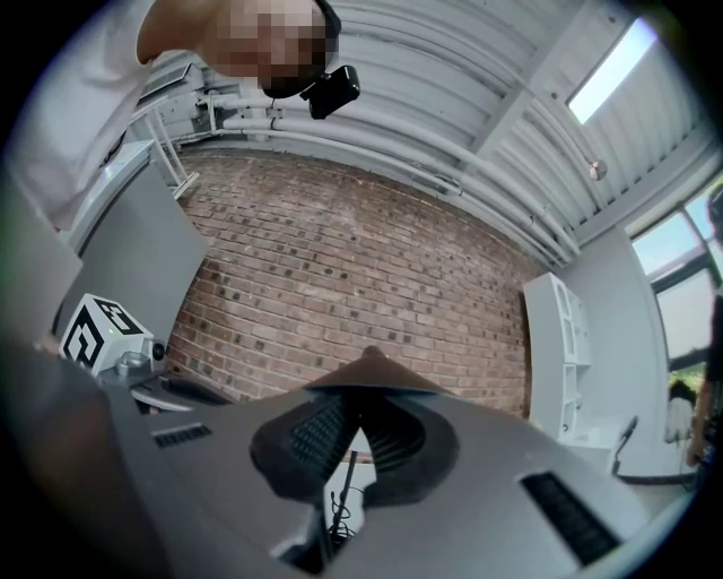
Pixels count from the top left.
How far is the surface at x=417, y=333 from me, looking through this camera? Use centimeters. 82.5 cm.
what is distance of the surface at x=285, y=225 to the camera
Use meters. 0.866 m.
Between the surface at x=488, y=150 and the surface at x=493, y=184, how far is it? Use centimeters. 45.4 cm.
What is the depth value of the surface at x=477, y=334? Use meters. 0.917 m.
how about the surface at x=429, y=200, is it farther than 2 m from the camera Nope.
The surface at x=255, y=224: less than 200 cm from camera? Yep.
